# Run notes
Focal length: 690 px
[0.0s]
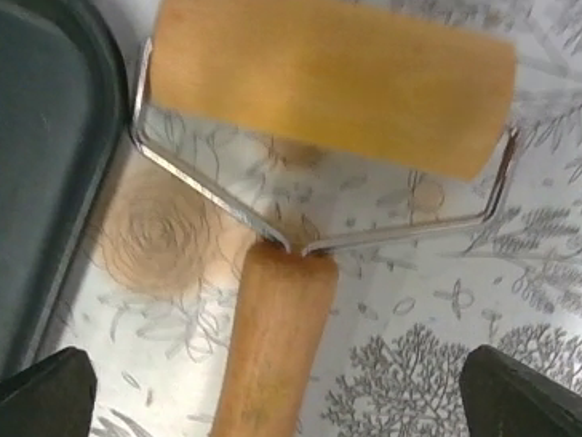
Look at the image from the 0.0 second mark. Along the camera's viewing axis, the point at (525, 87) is 21.8 centimeters out.
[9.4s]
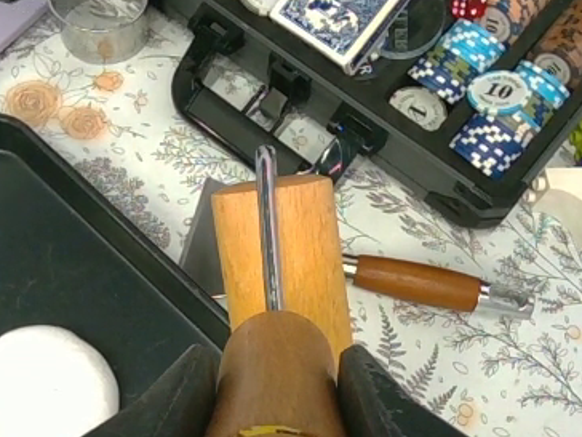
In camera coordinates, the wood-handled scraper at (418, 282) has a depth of 43.0 centimeters.
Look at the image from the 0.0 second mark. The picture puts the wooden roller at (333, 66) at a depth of 18.4 centimeters.
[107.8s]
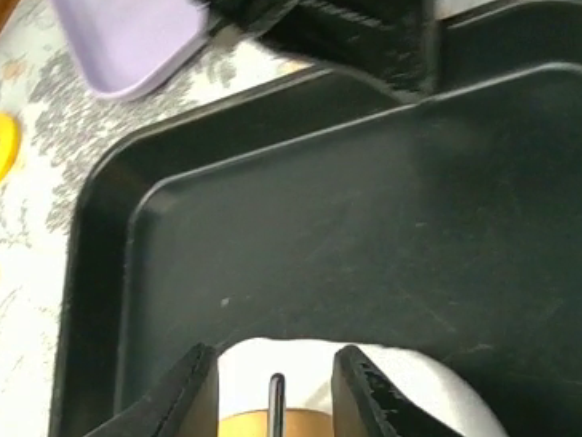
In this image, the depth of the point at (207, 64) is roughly 34.4 centimeters.
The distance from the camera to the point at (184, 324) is 29.2 centimeters.
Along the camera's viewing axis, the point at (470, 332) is 22.9 centimeters out.
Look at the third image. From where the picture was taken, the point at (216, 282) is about 29.1 centimeters away.
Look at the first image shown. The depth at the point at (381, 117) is 18.5 centimeters.
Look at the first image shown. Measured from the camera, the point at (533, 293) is 22.9 centimeters away.
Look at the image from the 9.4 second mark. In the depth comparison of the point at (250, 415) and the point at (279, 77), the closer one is the point at (250, 415).
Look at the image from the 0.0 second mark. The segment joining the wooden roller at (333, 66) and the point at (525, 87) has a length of 7.0 centimeters.
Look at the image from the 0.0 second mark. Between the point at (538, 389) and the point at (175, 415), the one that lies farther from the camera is the point at (175, 415).
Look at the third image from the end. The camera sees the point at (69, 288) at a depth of 23.4 centimeters.
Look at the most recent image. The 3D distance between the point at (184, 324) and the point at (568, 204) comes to 15.8 centimeters.
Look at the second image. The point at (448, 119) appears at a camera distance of 45.2 centimeters.
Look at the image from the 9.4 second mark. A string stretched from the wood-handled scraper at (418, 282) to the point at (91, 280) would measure 20.4 centimeters.
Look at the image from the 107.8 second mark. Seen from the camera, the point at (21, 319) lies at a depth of 34.6 centimeters.
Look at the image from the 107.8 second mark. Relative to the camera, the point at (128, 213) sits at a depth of 32.8 centimeters.
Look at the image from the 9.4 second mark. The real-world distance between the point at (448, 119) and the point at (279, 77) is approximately 11.3 centimeters.
